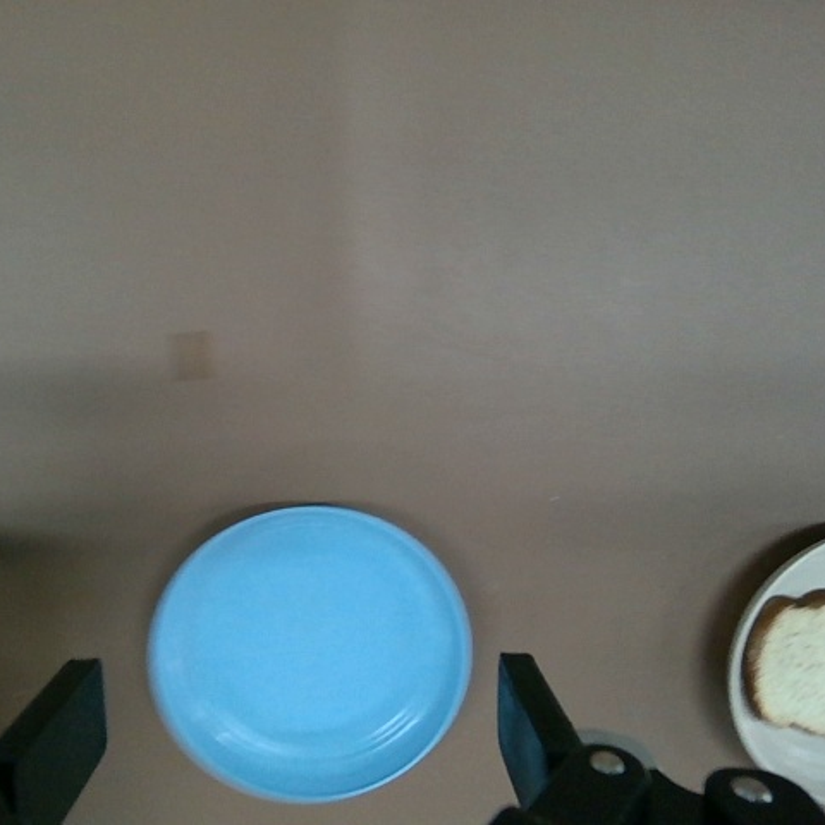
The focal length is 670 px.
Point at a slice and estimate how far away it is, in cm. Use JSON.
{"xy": [817, 657], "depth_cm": 44.0}
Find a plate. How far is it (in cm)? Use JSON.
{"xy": [310, 645], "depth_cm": 43.3}
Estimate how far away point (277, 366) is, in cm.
41.5
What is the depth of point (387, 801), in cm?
45.9
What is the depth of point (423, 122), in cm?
39.9
